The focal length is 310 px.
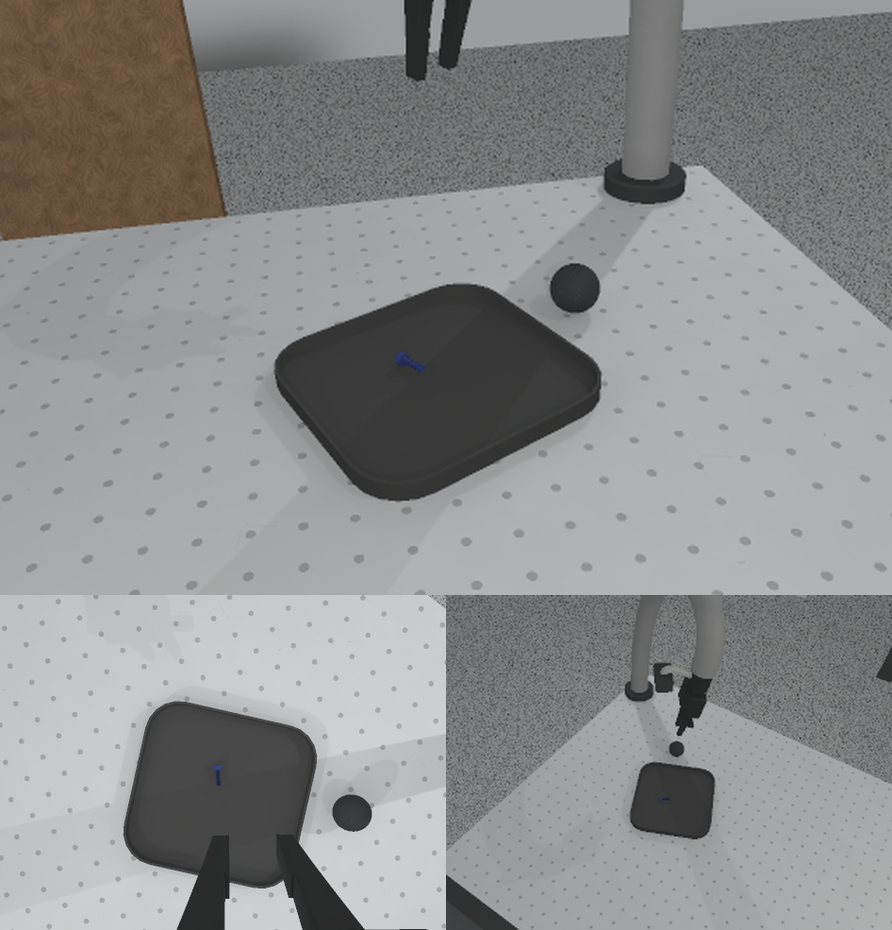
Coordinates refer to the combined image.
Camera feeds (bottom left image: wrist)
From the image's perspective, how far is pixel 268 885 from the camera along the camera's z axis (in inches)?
14.23

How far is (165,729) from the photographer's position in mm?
372

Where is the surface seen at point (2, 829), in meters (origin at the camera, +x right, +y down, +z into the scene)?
(-0.270, 0.082, 0.376)

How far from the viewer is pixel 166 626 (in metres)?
0.375

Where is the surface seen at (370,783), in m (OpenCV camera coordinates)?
(0.182, 0.026, 0.376)

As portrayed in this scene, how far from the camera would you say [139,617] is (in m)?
0.375

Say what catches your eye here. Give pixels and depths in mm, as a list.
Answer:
- tray (204, 809): 373 mm
- ball (352, 813): 335 mm
- bolt (218, 774): 365 mm

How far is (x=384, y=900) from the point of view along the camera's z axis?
377 millimetres

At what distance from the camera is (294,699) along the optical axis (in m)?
0.375

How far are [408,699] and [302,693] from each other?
13.2 cm

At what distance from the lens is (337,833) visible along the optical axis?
1.234ft

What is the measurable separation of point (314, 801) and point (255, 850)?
0.308 feet

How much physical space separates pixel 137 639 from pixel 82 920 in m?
0.352

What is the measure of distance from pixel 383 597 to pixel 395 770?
0.213 meters

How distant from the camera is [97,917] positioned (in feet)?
1.236
